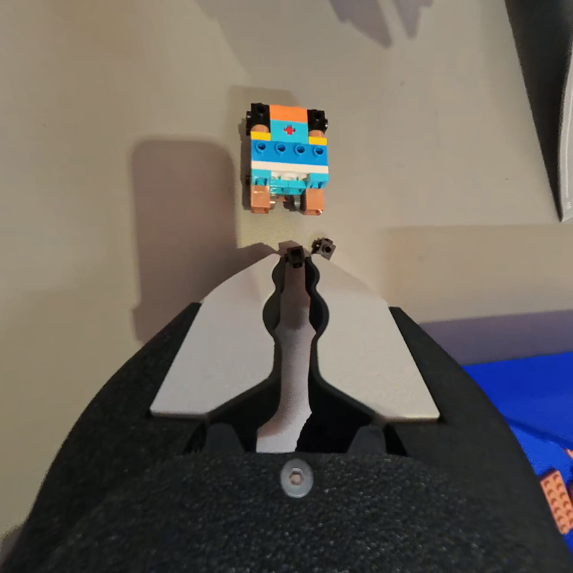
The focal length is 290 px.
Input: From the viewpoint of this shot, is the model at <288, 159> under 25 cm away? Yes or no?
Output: yes
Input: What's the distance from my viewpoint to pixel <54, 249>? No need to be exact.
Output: 14 cm
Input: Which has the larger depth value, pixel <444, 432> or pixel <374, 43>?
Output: pixel <374, 43>
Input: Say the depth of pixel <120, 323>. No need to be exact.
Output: 15 cm
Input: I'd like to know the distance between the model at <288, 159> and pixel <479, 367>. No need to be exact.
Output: 17 cm
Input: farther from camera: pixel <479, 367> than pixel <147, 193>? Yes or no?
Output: yes
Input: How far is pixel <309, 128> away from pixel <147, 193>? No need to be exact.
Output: 8 cm
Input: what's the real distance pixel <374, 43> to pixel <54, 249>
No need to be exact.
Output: 19 cm
